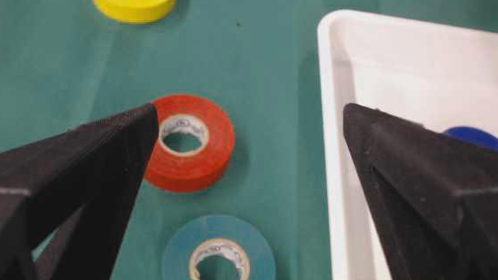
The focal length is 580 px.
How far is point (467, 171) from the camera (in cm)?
9.6
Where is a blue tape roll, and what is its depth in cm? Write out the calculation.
Pixel: (227, 236)
Opposite edges: (164, 250), (270, 249)
Span in the image = sqrt((270 - 164)**2 + (250 - 249)**2) = 106 px
Real span ~ 6.5 cm
Distance = focal length * real span / span in the image = 580 * 6.5 / 106 = 35.6 cm
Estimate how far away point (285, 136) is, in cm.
43.2
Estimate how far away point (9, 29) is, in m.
0.440
